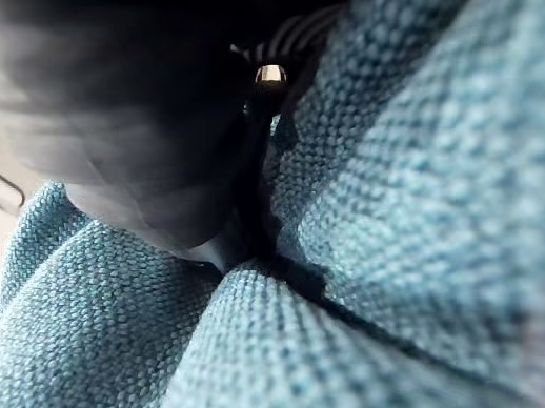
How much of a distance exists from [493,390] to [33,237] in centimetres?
9.7

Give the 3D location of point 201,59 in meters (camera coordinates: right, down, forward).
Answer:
(-0.010, -0.019, 0.043)

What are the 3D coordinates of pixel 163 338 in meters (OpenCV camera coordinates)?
(-0.024, 0.029, 0.066)

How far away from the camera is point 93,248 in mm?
72

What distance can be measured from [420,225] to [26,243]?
0.294 ft

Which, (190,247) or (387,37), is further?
(190,247)

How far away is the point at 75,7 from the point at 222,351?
4.6 cm

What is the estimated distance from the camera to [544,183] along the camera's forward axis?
3.1 centimetres

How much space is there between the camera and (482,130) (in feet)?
0.114

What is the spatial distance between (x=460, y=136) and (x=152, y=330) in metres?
0.064

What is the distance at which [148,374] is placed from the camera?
6.1 cm

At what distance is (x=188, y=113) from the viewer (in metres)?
0.045

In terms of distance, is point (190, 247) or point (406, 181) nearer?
point (406, 181)

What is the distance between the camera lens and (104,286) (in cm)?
6.7

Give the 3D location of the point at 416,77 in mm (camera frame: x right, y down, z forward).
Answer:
(17, -15, 41)

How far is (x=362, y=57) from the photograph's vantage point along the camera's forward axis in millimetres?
46

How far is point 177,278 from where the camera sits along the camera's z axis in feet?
0.239

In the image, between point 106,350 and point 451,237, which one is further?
point 106,350

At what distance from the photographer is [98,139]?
42mm

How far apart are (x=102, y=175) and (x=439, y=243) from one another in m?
0.047
